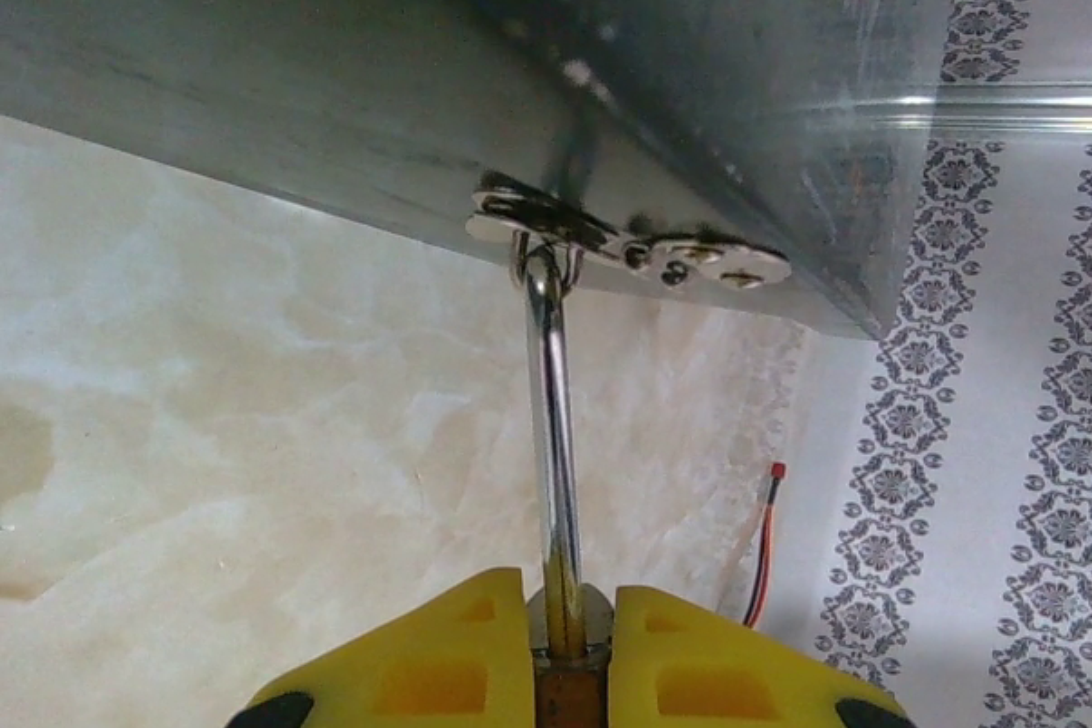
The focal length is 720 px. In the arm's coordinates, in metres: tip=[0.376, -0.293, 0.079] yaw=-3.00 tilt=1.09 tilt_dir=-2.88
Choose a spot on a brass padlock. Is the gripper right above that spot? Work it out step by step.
Brass padlock: at (571, 718)
Where the gripper would land: (246, 500)
Error right in the picture ≈ -0.018 m, ignoring height (the point only appears right of the landing spot because of the viewpoint)
Error up in the picture ≈ 0.004 m
Picture right, in the arm's axes = (cos(yaw), sin(yaw)) = (cos(-3.00), sin(-3.00)) = (-0.990, -0.141)
Picture up, in the arm's axes = (-sin(yaw), cos(yaw)) = (0.141, -0.990)
Move = error right × picture right + error up × picture up = -0.018 × (-0.990, -0.141) + 0.004 × (0.141, -0.990) = (0.018, -0.001) m
Goal = tip + move = (0.376, -0.293) + (0.018, -0.001) = (0.394, -0.294) m
Distance to move = √(0.018² + (-0.001)²) = 0.018 m
Lined up (within 0.02 m)? 0.018 < 0.02, so yes
